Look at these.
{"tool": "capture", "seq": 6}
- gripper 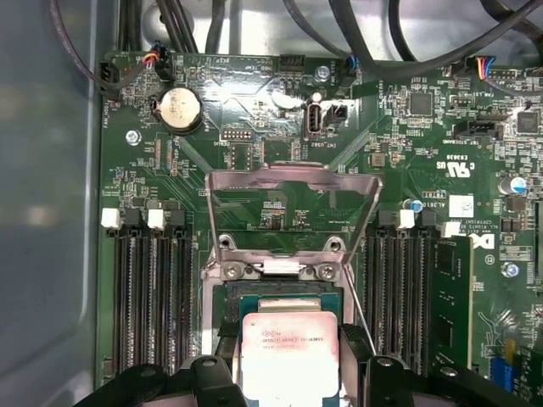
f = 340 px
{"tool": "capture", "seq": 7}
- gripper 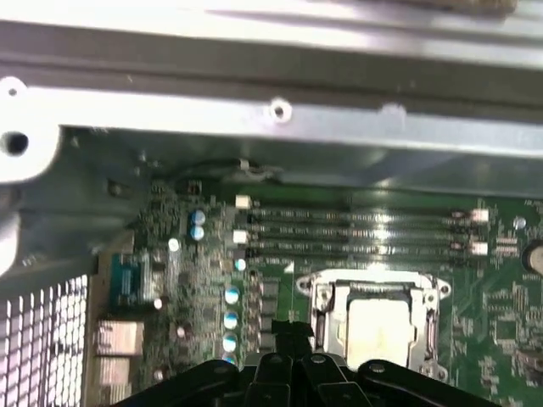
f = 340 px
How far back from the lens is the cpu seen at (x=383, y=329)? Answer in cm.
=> 21.2 cm.
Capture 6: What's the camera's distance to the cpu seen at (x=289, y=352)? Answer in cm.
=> 14.8 cm.
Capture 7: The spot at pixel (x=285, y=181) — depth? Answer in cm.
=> 21.8 cm.
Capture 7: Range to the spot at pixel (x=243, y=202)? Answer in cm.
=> 19.8 cm.
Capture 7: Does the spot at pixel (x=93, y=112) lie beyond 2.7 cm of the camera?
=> Yes.
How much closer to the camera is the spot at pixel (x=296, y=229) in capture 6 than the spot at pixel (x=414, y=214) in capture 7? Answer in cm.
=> 4.9 cm.
